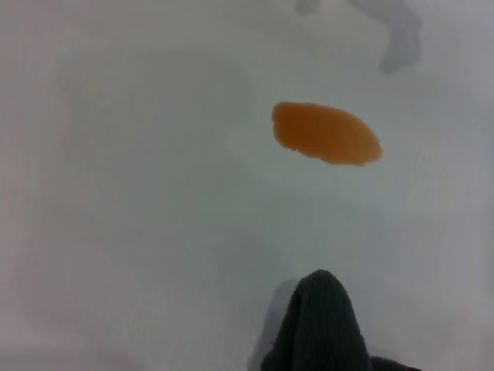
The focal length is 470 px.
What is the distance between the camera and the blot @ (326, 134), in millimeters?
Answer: About 273 millimeters
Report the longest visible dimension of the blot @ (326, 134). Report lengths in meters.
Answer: About 0.068 meters
